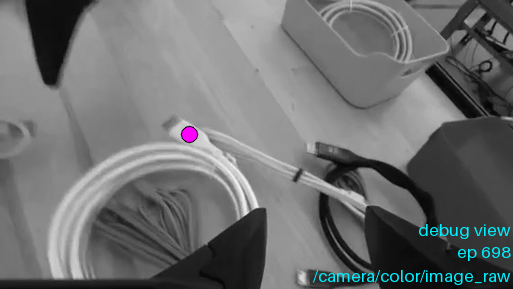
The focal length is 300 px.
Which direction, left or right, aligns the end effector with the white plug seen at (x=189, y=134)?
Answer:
left
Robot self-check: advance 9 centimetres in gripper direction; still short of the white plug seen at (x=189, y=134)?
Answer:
yep
